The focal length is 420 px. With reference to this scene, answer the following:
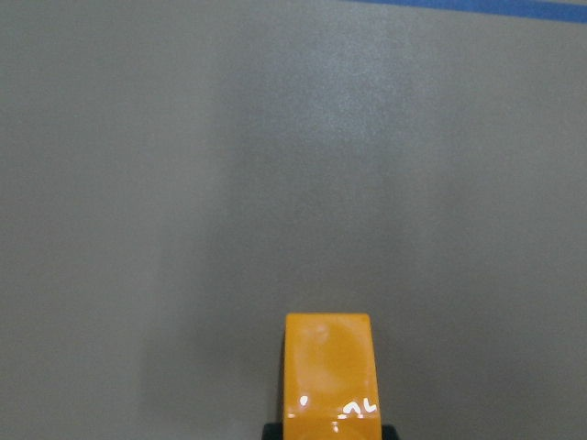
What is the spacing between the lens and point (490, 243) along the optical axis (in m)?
0.18

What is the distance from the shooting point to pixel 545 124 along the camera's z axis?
0.629ft

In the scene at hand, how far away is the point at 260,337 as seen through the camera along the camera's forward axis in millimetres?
176

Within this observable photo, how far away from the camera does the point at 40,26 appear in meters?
0.21

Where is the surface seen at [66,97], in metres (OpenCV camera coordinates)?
(-0.109, -0.058, 0.202)

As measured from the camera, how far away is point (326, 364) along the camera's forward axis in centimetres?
14.7

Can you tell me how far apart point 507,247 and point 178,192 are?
0.477 feet

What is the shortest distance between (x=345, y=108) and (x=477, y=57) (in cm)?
6.8

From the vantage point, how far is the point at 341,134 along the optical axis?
194 mm

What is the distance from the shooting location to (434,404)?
16.9 centimetres

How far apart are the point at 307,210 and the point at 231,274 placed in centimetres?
4.3

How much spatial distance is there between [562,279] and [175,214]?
0.550 feet

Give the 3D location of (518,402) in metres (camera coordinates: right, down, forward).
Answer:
(0.089, 0.073, 0.168)

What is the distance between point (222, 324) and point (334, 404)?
6.1cm

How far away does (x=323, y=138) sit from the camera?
19.3 centimetres

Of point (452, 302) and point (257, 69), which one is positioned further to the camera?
point (257, 69)

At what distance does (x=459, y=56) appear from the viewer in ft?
0.66

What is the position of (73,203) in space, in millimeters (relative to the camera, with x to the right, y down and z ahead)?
(-99, -7, 191)

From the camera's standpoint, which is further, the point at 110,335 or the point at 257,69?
the point at 257,69

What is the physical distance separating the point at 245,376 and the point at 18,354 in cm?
9.6

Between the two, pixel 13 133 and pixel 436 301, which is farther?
pixel 13 133
